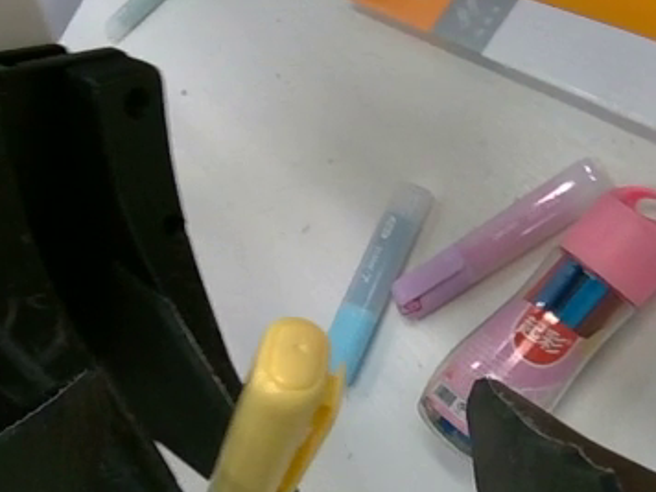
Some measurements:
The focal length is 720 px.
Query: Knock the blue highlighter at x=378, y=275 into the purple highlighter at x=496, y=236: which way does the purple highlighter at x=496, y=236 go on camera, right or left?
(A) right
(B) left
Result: A
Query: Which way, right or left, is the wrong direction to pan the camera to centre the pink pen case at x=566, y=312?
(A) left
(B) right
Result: A
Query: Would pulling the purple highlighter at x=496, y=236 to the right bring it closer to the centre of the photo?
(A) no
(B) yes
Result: A
